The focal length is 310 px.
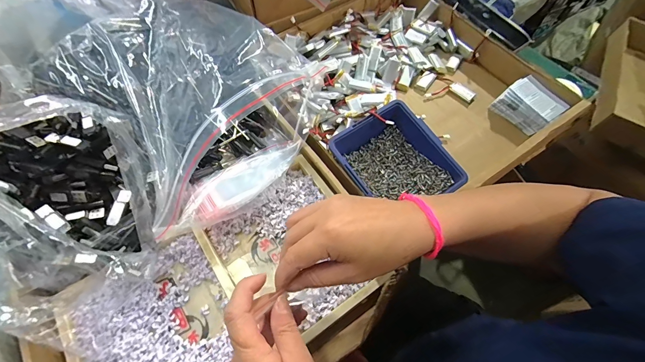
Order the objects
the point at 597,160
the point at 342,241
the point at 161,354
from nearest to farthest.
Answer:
1. the point at 342,241
2. the point at 161,354
3. the point at 597,160

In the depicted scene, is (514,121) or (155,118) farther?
(514,121)

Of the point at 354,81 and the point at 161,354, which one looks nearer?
the point at 161,354

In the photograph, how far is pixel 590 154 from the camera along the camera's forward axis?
674 mm

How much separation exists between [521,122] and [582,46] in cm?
104.3

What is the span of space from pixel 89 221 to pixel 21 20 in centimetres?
34.5

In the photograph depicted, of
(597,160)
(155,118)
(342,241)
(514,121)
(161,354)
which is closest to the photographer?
(342,241)

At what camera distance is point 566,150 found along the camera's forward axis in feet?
2.349

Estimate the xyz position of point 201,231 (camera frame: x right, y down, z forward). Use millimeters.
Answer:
(-145, 61, 370)

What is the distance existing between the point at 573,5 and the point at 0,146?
1.826m

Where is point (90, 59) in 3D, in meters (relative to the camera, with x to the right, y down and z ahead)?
(-0.293, -0.154, 0.390)

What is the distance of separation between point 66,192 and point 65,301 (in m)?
0.117

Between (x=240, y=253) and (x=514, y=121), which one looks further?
(x=514, y=121)

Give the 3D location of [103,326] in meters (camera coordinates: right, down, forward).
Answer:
(-0.230, 0.153, 0.324)

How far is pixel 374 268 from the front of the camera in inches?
9.08

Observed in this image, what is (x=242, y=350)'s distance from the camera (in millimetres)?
210

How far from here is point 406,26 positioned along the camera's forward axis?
523 millimetres

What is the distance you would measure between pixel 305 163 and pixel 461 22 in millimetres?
363

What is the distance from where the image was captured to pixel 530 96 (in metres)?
0.445

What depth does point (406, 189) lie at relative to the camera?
0.398m

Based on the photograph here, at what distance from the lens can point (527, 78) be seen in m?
0.458

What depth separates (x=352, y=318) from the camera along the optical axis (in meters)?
0.346

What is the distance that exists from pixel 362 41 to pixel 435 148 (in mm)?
244
